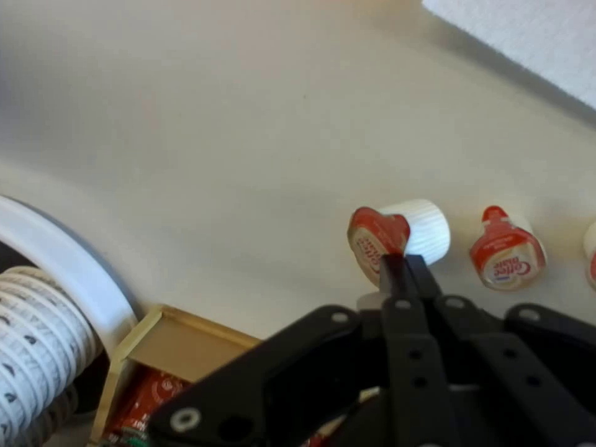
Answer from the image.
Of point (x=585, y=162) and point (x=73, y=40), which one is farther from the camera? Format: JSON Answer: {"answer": "point (x=73, y=40)"}
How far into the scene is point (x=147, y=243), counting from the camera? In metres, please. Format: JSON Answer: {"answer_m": 0.320}
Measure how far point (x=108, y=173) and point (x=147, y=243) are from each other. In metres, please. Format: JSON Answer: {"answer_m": 0.053}
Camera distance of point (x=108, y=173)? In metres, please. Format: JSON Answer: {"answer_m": 0.301}
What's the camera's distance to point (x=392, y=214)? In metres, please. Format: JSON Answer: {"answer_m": 0.187}
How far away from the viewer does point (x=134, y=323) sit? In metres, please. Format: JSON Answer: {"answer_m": 0.344}
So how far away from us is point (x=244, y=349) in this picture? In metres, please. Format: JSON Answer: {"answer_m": 0.325}
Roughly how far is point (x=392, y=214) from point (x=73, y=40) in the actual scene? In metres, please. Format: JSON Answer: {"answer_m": 0.206}
